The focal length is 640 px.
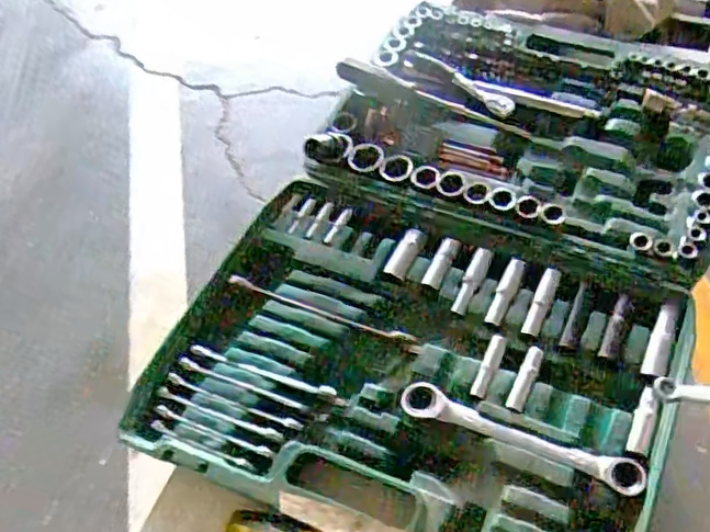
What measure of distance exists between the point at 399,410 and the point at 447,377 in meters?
0.05

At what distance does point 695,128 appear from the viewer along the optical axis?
0.63m

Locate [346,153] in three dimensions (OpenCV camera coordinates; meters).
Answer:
(-0.005, -0.118, 0.696)

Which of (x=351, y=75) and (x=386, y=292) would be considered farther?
(x=351, y=75)

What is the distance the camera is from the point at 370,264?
635mm

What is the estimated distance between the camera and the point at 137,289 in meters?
1.74

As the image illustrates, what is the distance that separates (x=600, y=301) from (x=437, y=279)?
154mm

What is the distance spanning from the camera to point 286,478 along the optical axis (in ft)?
1.74

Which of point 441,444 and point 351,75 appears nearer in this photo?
point 441,444

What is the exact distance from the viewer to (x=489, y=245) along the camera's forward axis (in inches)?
23.87

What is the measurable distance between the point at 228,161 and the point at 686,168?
4.517 ft

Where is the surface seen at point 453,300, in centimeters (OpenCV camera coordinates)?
(9.4, 3.2, 59.5)

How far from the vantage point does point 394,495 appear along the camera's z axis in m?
0.51

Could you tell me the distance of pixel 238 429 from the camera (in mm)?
569

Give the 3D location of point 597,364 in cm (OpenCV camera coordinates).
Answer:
(21.2, 8.6, 53.0)

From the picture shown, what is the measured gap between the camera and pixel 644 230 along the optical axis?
579mm

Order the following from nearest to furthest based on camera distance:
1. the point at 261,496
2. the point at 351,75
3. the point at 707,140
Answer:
the point at 261,496
the point at 707,140
the point at 351,75

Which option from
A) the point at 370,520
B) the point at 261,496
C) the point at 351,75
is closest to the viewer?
the point at 370,520

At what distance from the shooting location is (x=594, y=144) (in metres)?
0.65

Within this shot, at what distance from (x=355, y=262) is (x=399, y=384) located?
0.14 meters

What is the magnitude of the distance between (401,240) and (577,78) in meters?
0.28

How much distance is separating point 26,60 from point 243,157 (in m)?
0.97
